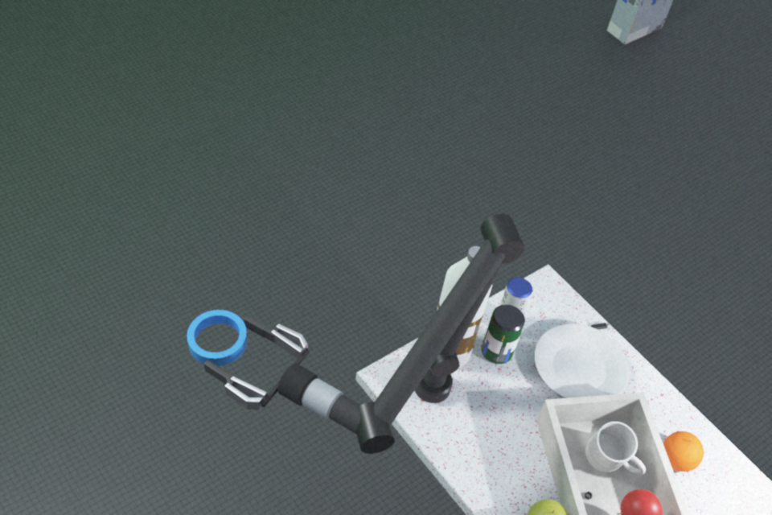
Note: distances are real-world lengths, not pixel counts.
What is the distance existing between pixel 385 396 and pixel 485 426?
411mm

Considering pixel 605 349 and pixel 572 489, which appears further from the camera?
pixel 605 349

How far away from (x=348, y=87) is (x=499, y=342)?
1815mm

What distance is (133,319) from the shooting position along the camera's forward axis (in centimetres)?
277.1

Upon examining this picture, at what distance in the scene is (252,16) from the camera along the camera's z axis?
12.233ft

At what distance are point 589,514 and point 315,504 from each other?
88.9 centimetres

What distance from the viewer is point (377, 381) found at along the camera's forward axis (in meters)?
1.928

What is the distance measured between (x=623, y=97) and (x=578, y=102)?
0.612ft

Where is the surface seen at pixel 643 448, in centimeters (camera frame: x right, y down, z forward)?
(49.4, 36.6, 187.0)

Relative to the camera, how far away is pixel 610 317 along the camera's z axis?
9.744ft

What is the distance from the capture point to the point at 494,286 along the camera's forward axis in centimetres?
299.6

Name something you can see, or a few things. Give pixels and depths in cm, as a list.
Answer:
- plate (581, 362): 200.8 cm
- mug (613, 448): 186.4 cm

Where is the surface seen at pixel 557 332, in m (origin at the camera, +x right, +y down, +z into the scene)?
(0.358, 0.157, 2.034)

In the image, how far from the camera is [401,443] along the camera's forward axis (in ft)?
8.558

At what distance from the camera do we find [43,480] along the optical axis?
7.967 feet

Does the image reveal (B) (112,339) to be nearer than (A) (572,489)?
No

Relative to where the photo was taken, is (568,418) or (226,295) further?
(226,295)

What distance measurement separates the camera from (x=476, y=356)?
1992 millimetres
